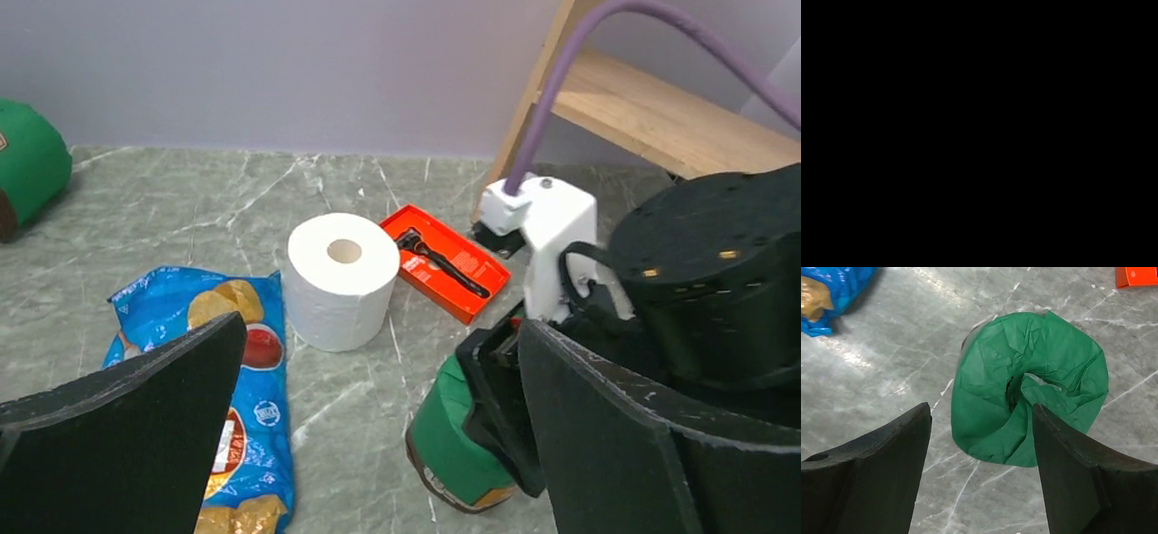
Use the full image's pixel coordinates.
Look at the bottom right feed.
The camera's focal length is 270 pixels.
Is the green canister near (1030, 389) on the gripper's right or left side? right
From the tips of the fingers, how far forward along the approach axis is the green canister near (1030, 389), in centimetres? 3.3
